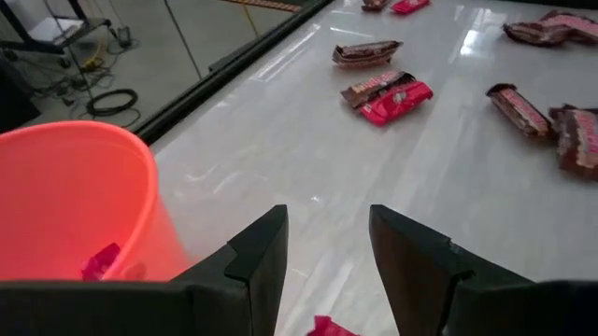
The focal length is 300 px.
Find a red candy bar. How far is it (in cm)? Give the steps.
Pixel: (405, 96)
Edge pixels: (389, 90), (404, 114)
Apparent size = sqrt((404 - 389)**2 + (114 - 90)**2) = 28 px
Actual size ~ 3.4 cm
Distance = focal length * actual size / apparent size = 300 * 3.4 / 28 = 36.4 cm
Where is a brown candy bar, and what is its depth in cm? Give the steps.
Pixel: (526, 117)
Edge pixels: (494, 84), (548, 139)
Apparent size = sqrt((548 - 494)**2 + (139 - 84)**2) = 77 px
Actual size ~ 8.4 cm
Distance = focal length * actual size / apparent size = 300 * 8.4 / 77 = 32.7 cm
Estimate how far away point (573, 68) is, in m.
0.392
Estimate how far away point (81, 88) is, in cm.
220.3
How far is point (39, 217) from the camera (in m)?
0.199
